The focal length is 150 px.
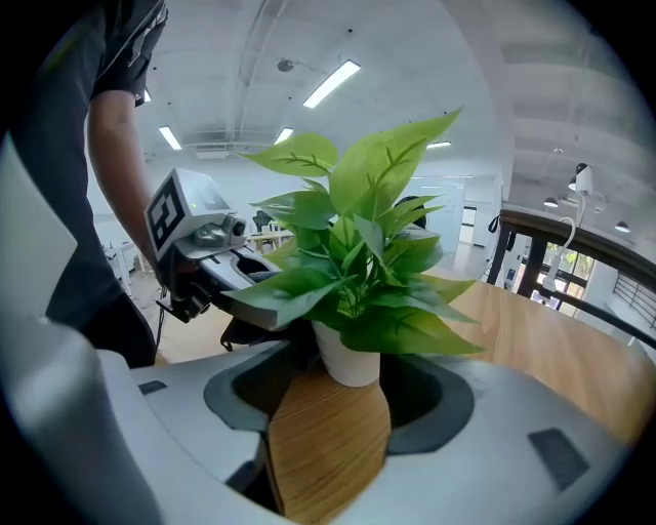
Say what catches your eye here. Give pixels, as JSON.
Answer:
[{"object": "white pot", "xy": [347, 359]}]

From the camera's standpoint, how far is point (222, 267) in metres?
0.138

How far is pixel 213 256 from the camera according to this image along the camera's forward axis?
14.0 cm

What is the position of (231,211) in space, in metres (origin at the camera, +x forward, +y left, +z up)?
(0.165, 0.124, 0.066)

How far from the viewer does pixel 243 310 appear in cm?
12.9

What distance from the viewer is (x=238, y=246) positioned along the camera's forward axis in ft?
0.586

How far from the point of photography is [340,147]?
4.646 meters

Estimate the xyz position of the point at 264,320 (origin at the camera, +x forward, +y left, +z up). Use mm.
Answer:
(130, 61, -51)

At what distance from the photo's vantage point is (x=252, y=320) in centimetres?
13.1

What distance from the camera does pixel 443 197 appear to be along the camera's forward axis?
149.26 inches

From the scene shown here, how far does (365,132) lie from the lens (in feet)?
12.232
